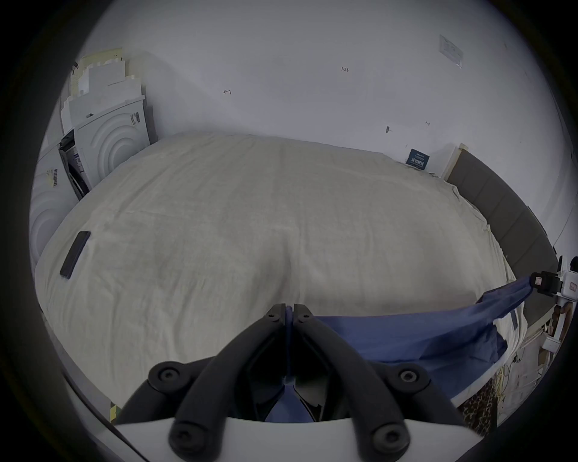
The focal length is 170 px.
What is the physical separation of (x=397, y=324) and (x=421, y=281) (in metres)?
0.212

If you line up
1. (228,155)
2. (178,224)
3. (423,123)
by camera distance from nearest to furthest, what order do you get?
(178,224), (228,155), (423,123)

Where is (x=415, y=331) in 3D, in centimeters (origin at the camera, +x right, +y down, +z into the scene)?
(17.5, 13.9, 16.7)

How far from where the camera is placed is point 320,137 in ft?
3.003

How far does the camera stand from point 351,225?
1.293 feet

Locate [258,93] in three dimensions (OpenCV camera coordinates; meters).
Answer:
(-0.176, -0.780, 0.746)

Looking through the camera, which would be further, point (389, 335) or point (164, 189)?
point (164, 189)

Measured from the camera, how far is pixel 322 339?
68 millimetres

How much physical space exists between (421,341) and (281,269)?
26.6 cm

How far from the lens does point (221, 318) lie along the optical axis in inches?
8.83

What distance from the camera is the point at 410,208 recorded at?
0.492 m

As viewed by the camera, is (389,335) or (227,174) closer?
(389,335)

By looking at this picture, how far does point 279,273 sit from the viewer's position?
0.290m

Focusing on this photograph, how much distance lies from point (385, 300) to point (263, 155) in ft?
2.038

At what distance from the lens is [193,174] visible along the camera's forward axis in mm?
483

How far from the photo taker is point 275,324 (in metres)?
0.083

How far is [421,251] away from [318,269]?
30.4 centimetres

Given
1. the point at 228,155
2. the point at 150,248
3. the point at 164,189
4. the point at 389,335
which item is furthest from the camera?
the point at 228,155

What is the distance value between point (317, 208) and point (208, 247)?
0.881 ft

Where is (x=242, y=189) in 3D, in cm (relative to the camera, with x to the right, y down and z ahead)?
(-12.7, -11.5, 44.3)

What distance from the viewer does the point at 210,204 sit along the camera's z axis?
0.388 metres

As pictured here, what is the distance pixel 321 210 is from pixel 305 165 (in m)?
0.267

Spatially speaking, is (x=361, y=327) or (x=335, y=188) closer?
(x=361, y=327)
